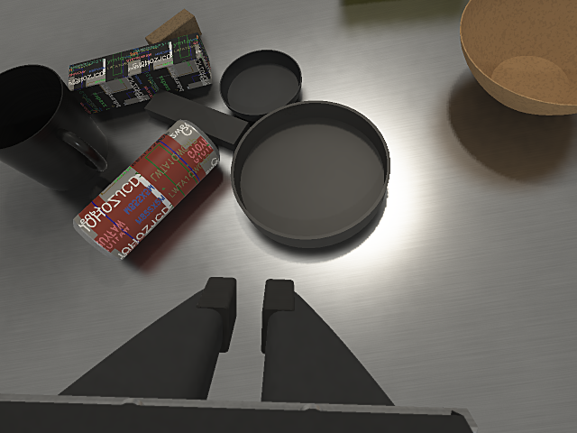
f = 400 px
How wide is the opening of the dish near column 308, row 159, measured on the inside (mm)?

136mm

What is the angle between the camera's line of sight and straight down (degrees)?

25 degrees

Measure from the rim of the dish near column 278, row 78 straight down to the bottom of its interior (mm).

15mm

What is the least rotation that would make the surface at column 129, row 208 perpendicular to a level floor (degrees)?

52 degrees

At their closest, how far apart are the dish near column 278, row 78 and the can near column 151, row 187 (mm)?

46mm

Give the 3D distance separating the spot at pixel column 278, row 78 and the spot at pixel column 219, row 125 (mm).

87mm

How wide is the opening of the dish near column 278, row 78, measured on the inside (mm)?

84mm

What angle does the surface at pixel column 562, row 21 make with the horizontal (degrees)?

52 degrees

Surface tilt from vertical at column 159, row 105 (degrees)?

90 degrees

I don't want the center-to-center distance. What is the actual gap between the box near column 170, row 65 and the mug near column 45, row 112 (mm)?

12mm

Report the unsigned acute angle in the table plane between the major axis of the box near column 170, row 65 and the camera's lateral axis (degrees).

11 degrees

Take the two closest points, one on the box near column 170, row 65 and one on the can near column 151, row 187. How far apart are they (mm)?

73mm

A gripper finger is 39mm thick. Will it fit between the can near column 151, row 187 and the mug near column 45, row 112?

no

